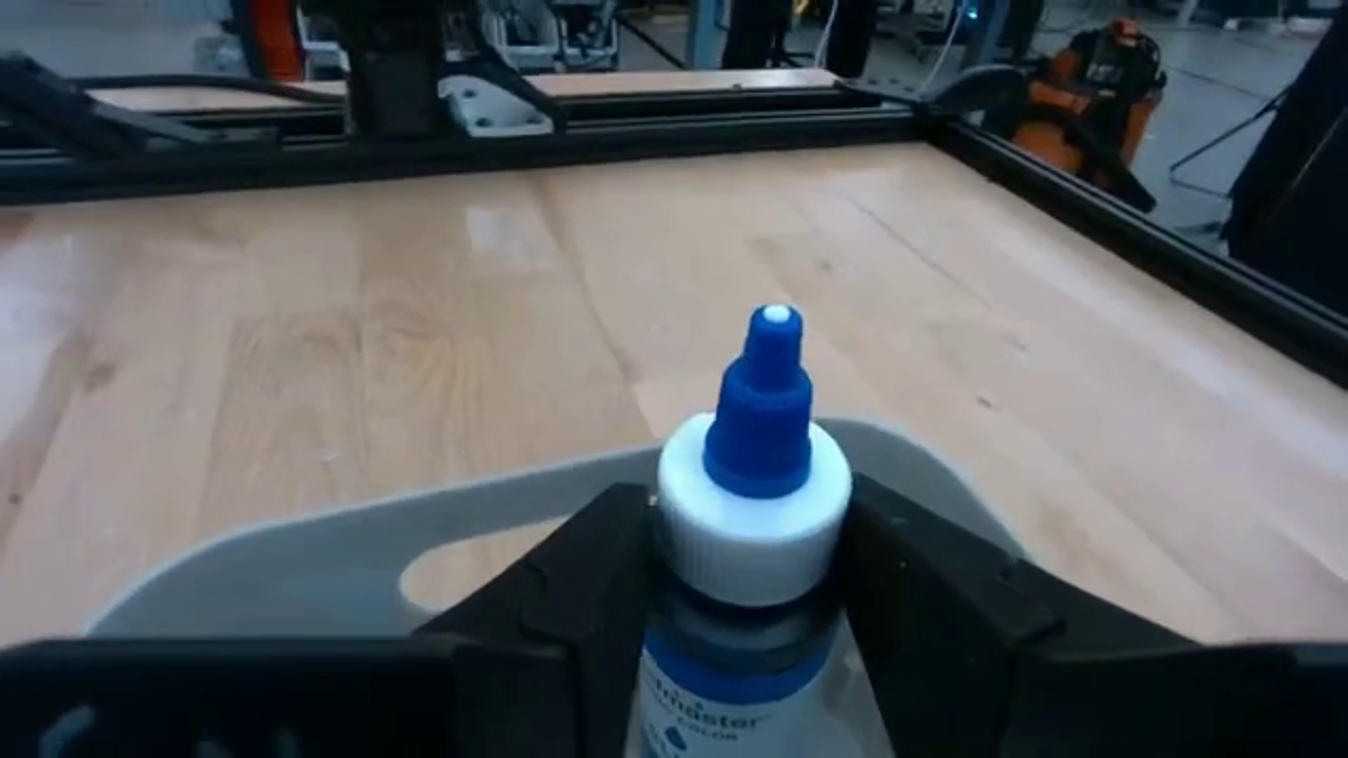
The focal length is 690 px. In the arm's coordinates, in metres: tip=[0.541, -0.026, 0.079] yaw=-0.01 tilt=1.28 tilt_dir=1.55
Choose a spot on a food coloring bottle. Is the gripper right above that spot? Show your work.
Food coloring bottle: pixel (752, 455)
Spot straight below the gripper: (742, 498)
Gap right in the image: about -0.002 m
Gap up in the image: about -0.010 m (measured in the arm's xy plane; from this camera angle, the point appears above the landing spot)
Image right, in the arm's axes = (cos(yaw), sin(yaw)) = (cos(-0.01), sin(-0.01)) = (1.000, -0.010)
Image up, in the arm's axes = (-sin(yaw), cos(yaw)) = (0.010, 1.000)
Move = gap right * image right + gap up * image up = -0.002 * (1.000, -0.010) + (-0.010) * (0.010, 1.000) = (-0.002, -0.010) m
Goal = tip + move = (0.541, -0.026) + (-0.002, -0.010) = (0.539, -0.036) m
Length of the move = sqrt((-0.002)^2 + (-0.010)^2) = 0.010 m
Lined up (within 0.02 m)? 0.010 < 0.02, so yes
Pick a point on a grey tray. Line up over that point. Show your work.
Grey tray: pixel (316, 535)
Spot straight below the gripper: (742, 498)
Gap right in the image: about -0.068 m
Gap up in the image: about -0.004 m
Image right, in the arm's axes = (cos(yaw), sin(yaw)) = (cos(-0.01), sin(-0.01)) = (1.000, -0.010)
Image up, in the arm's axes = (-sin(yaw), cos(yaw)) = (0.010, 1.000)
Move = gap right * image right + gap up * image up = -0.068 * (1.000, -0.010) + (-0.004) * (0.010, 1.000) = (-0.068, -0.003) m
Goal = tip + move = (0.541, -0.026) + (-0.068, -0.003) = (0.473, -0.029) m
Length of the move = sqrt((-0.068)^2 + (-0.003)^2) = 0.068 m
Lined up before the move (within 0.02 m)? 0.068 >= 0.02, so no
